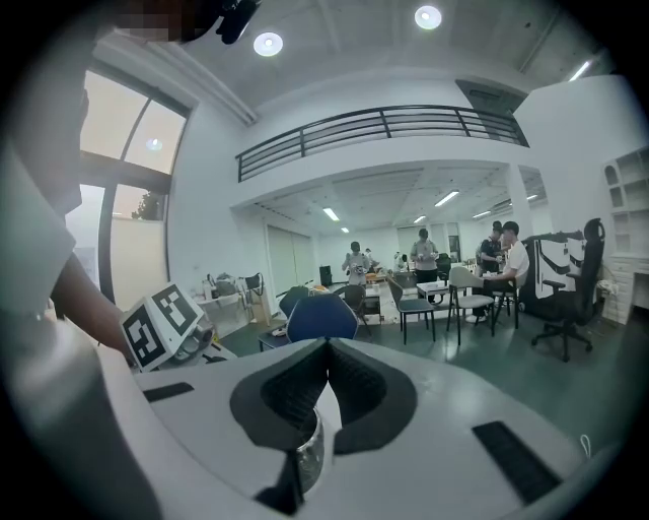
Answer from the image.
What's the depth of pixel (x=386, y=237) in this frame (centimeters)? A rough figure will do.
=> I'd estimate 669cm.
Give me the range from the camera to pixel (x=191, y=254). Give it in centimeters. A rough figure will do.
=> I'd estimate 216cm.
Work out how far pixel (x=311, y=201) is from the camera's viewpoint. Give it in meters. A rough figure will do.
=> 4.06m.
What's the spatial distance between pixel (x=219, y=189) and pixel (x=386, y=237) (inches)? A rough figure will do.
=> Around 253in, point to point.
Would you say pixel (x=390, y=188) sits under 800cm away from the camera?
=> Yes
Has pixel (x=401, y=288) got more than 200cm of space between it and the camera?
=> No
